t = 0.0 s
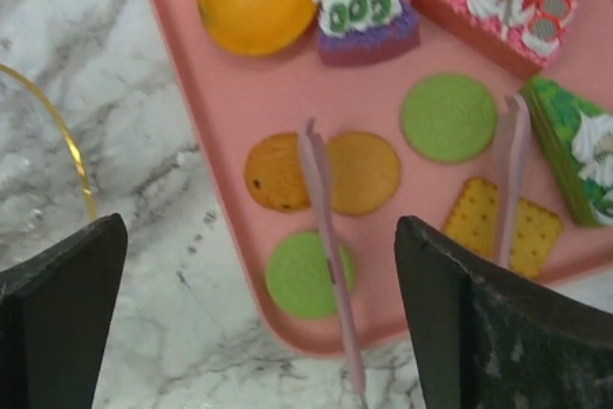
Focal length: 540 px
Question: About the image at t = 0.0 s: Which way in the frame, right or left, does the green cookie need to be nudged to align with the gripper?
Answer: Left

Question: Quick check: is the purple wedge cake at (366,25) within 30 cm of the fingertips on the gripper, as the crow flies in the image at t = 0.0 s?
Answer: Yes

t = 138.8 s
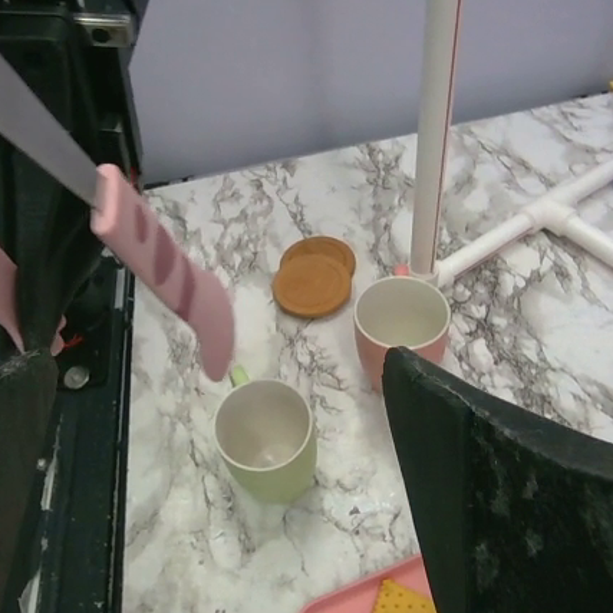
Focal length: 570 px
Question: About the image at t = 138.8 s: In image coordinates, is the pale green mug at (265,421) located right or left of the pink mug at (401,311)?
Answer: Left

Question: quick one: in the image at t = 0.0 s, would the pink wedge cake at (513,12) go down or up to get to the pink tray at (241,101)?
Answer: Down

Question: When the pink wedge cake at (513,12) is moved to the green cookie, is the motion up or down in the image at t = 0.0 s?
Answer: Down

